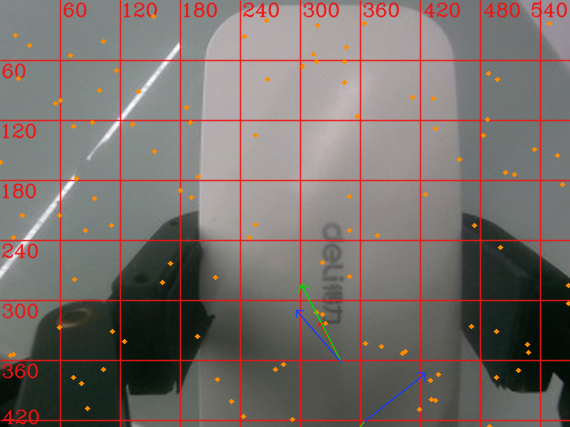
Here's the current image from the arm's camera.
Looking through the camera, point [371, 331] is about 8.4 cm away.
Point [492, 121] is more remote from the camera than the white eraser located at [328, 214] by 7.7 cm.
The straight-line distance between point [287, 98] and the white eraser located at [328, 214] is 2.8 cm.
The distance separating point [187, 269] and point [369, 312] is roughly 4.0 cm.
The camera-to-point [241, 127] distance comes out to 8.7 cm.
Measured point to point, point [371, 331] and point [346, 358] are 0.8 cm apart.
